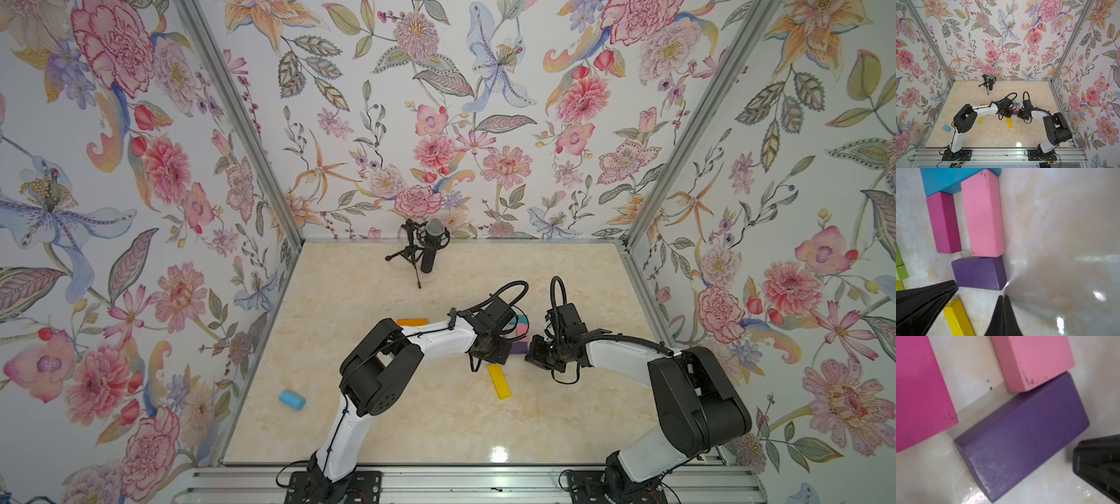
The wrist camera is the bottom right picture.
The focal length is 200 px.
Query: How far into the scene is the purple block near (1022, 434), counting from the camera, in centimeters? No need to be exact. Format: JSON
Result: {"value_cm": 9}
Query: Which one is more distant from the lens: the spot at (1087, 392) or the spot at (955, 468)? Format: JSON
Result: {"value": "spot at (1087, 392)"}
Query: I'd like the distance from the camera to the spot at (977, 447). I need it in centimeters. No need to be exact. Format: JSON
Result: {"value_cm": 8}
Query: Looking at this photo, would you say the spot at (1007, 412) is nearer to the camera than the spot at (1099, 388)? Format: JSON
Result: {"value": true}
